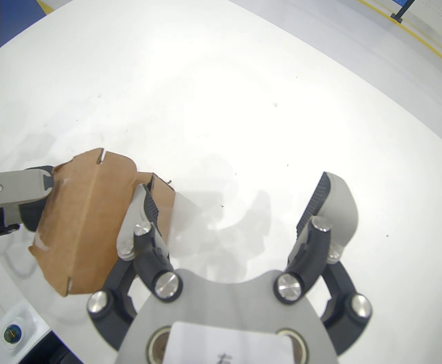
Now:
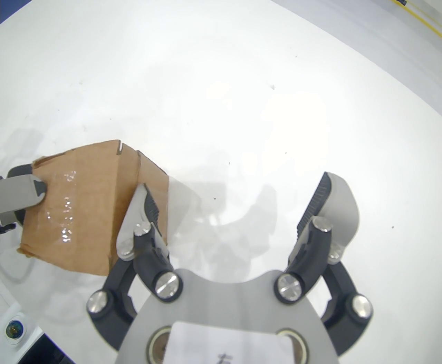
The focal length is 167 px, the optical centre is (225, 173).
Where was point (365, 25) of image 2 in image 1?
[363, 43]
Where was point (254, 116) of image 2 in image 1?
[254, 129]
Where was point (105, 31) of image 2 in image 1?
[119, 50]
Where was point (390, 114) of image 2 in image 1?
[383, 128]
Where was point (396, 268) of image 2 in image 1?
[392, 276]
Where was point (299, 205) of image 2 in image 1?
[296, 213]
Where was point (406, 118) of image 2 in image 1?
[399, 131]
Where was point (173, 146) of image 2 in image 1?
[179, 155]
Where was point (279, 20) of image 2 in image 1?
[278, 42]
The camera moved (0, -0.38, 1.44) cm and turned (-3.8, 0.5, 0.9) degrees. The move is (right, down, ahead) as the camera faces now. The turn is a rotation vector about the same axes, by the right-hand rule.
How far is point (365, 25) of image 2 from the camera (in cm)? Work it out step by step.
In image 1: (363, 43)
Lens distortion: too large to triangulate
Estimated depth ~ 135.4 cm
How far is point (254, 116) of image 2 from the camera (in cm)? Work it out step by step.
In image 1: (254, 129)
Lens distortion: small
Corrected for the turn = (254, 129) rotated by (3.8, -0.5, -0.9) degrees = (252, 117)
Shift in x = 252 - 254 = -2 px, too small to triangulate
Estimated depth ~ 23.3 cm
